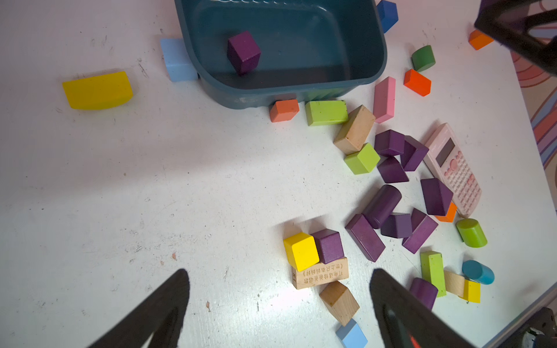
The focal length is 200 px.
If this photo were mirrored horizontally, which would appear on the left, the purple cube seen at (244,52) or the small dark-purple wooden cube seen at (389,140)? The small dark-purple wooden cube.
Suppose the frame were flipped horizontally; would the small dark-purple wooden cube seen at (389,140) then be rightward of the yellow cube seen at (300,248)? No.
